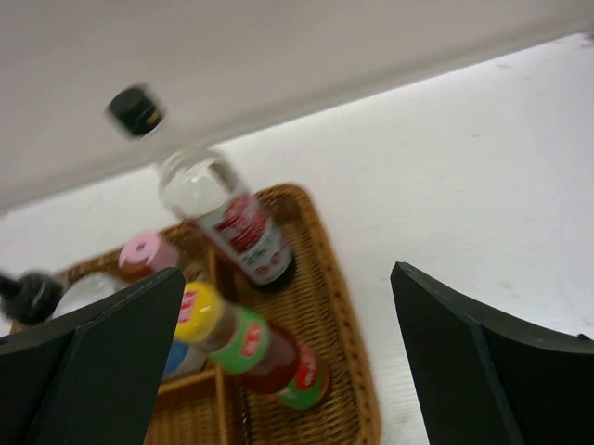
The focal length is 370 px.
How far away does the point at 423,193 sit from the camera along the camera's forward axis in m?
0.432

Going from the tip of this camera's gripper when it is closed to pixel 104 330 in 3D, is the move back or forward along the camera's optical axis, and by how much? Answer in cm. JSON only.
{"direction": "back", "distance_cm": 5.9}

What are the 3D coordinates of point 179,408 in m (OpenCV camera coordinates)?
(-0.122, 0.187, 0.370)

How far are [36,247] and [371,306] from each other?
1.899 ft

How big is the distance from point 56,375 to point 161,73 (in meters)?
0.564

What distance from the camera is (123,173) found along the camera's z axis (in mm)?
660

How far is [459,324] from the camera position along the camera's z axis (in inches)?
3.38

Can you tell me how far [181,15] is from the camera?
481 millimetres

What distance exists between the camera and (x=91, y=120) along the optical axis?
0.610m

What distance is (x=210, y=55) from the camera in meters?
0.529

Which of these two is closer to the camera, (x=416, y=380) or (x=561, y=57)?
(x=416, y=380)

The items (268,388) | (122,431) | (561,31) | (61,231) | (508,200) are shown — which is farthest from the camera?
(61,231)

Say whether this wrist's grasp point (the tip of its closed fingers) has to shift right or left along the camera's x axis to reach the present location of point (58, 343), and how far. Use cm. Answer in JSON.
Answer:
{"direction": "left", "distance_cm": 4.5}

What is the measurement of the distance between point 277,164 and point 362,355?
12.86 inches

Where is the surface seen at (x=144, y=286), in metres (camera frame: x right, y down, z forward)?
(-0.049, 0.020, 0.116)

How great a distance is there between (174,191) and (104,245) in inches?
13.62

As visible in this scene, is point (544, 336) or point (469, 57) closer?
point (544, 336)

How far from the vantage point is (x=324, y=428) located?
1.039ft

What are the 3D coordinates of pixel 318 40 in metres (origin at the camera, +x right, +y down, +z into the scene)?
(0.029, -0.266, 0.520)

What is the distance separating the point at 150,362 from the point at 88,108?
0.607 m

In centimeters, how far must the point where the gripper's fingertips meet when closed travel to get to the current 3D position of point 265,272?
22.6

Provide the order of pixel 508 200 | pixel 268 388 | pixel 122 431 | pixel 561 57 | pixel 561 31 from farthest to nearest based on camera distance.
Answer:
1. pixel 561 31
2. pixel 561 57
3. pixel 508 200
4. pixel 268 388
5. pixel 122 431

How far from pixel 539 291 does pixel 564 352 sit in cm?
33.4

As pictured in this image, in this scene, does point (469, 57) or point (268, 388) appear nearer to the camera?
point (268, 388)

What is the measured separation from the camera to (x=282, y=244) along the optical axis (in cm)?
38.1

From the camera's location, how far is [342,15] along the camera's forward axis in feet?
1.617

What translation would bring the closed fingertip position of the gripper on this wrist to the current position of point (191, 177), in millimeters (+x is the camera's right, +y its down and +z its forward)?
(-79, -57, 137)
